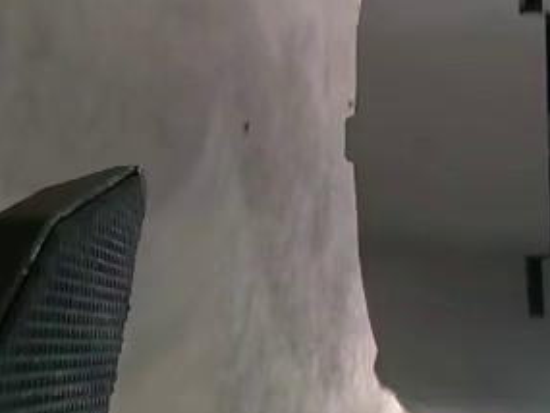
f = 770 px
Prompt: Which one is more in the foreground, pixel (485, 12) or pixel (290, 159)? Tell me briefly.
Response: pixel (485, 12)

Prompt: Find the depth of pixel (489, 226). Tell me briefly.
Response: 0.093 meters from the camera.

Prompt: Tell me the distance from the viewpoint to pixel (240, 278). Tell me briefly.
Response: Maybe 0.190 meters.

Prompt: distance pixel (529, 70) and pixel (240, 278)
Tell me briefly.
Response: My estimate is 0.113 meters.

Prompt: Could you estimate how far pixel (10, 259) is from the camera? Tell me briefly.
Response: Its depth is about 0.075 meters.

